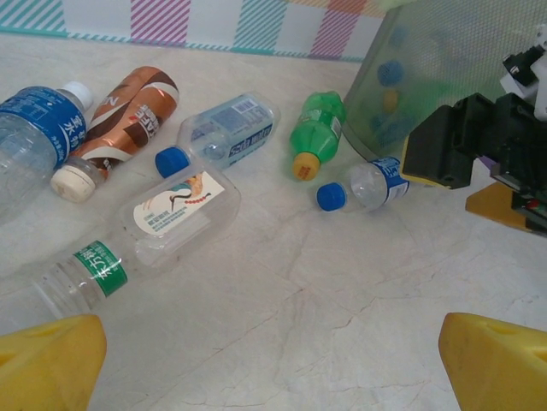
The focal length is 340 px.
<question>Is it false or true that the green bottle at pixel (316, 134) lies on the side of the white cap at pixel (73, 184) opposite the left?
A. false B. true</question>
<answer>B</answer>
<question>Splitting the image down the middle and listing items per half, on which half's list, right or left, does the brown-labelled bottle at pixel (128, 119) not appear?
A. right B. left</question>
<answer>A</answer>
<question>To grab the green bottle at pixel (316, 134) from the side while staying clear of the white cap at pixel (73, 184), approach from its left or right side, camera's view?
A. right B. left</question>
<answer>A</answer>
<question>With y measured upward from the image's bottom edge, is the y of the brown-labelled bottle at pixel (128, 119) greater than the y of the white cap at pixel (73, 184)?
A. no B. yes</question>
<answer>B</answer>
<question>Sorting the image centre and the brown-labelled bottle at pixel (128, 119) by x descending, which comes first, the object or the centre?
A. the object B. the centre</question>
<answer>B</answer>
